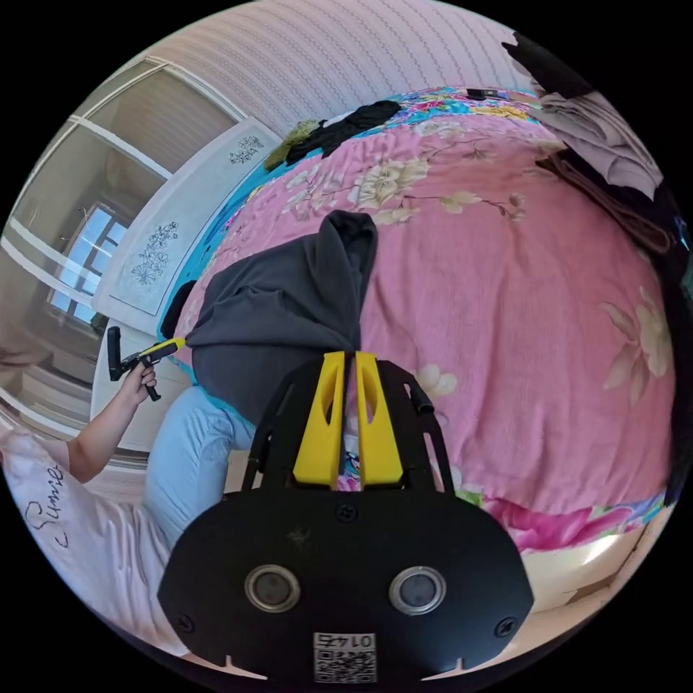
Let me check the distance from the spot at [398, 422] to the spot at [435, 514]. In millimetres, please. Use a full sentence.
The Euclidean distance from the spot at [398, 422] to the spot at [435, 514] measures 38 millimetres.
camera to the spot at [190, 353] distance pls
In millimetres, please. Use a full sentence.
The estimated depth of the spot at [190, 353] from the camera is 469 millimetres.
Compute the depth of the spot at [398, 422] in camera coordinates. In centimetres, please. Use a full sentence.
The camera sees the spot at [398, 422] at a depth of 8 centimetres.
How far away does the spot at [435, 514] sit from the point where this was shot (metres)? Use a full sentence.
In camera coordinates, the spot at [435, 514] has a depth of 0.04 metres.
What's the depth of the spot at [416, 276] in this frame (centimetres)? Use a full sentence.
The spot at [416, 276] is at a depth of 18 centimetres.
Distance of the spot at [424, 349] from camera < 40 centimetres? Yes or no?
yes
